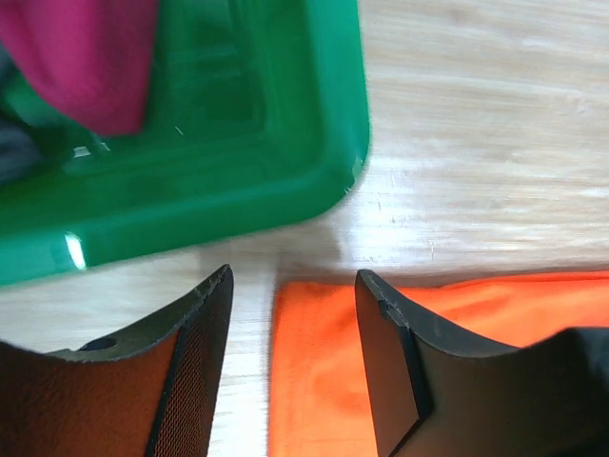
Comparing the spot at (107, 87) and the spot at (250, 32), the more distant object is the spot at (250, 32).
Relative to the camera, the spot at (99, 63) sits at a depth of 92 mm.
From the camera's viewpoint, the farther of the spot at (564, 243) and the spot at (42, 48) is the spot at (564, 243).
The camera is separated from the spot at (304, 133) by 95 mm.
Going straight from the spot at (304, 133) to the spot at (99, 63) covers 54 mm.
